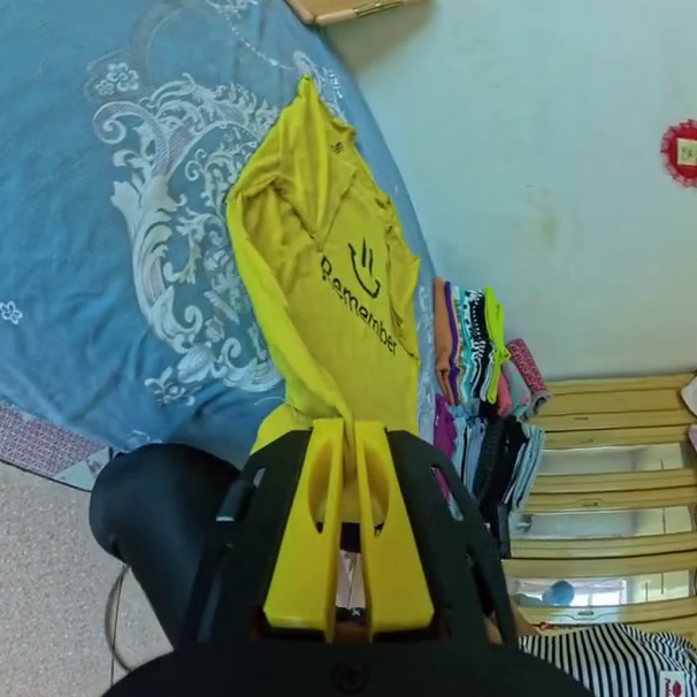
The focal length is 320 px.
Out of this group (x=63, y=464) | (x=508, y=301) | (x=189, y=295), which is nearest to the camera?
(x=189, y=295)

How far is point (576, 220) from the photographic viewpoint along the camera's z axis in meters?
1.526

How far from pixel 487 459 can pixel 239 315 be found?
1.819 m

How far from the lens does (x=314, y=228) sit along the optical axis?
0.706 meters

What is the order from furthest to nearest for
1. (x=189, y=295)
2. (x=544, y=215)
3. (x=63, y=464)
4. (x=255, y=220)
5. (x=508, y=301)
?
1. (x=508, y=301)
2. (x=544, y=215)
3. (x=63, y=464)
4. (x=255, y=220)
5. (x=189, y=295)

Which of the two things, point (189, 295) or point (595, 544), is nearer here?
point (189, 295)

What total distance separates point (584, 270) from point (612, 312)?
487 mm

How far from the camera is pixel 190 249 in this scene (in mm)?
398

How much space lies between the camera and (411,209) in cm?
157.8

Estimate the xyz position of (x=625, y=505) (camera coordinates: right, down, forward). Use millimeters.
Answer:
(2232, 1080, 1781)

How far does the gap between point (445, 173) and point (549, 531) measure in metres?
2.608

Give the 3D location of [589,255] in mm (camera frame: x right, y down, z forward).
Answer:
(1447, -656, 1668)

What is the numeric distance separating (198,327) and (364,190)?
83.1 cm

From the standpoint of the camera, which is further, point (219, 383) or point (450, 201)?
point (450, 201)

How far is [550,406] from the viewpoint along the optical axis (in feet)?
8.178

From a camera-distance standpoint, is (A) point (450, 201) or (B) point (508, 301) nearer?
(A) point (450, 201)

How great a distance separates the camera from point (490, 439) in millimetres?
1856

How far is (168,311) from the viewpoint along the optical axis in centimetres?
35.8

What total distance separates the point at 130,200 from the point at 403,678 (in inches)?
17.84

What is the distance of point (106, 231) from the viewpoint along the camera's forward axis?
0.291 m

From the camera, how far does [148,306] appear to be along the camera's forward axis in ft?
1.114

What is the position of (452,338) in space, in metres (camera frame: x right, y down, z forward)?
(0.528, -0.064, 1.620)

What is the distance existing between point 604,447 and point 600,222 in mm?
1779
